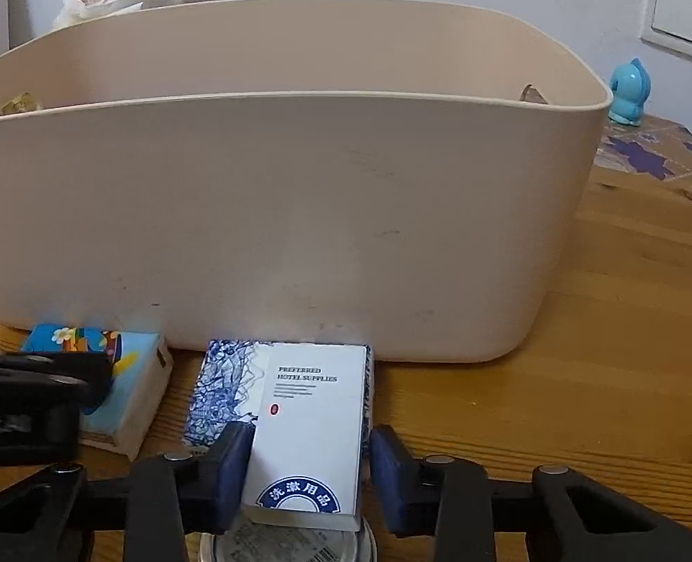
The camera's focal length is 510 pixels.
The estimated depth of the spot at pixel (617, 409) from the camera is 19.5cm.
In the depth comparison of the spot at pixel (4, 70) and the spot at pixel (369, 451), the closer one is the spot at pixel (369, 451).
The spot at pixel (4, 70) lies at a distance from the spot at pixel (617, 409) of about 36.0cm.
The depth of the spot at pixel (385, 110) is 12.9cm.
From the camera, the spot at pixel (681, 515) is more distant than the spot at pixel (309, 509) by 3.1cm.
The distance from the camera to the spot at pixel (326, 140) comes out to 13.5cm.
